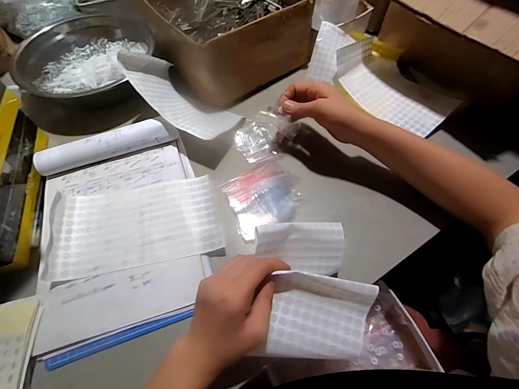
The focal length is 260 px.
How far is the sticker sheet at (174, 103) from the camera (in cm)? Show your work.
Opposite edges: (119, 52), (226, 132)
True size ≈ 23.5 cm
Apparent size = √((226 − 119)² + (132 − 52)²) = 134 px
Distance from the camera = focal length × true size / apparent size = 260 × 23.5 / 134 = 45.6 cm
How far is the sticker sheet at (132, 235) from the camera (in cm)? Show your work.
Opposite edges: (43, 256), (223, 233)
True size ≈ 26.5 cm
Apparent size = √((223 − 43)² + (256 − 233)²) = 181 px
Distance from the camera = focal length × true size / apparent size = 260 × 26.5 / 181 = 38.1 cm
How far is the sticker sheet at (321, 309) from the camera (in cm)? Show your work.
Opposite edges: (273, 295), (377, 295)
True size ≈ 11.5 cm
Apparent size = 377 − 273 = 104 px
Distance from the camera = focal length × true size / apparent size = 260 × 11.5 / 104 = 28.8 cm
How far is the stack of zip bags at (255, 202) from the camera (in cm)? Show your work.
Opposite edges: (232, 212), (296, 179)
True size ≈ 11.5 cm
Apparent size = √((296 − 232)² + (212 − 179)²) = 72 px
Distance from the camera = focal length × true size / apparent size = 260 × 11.5 / 72 = 41.5 cm
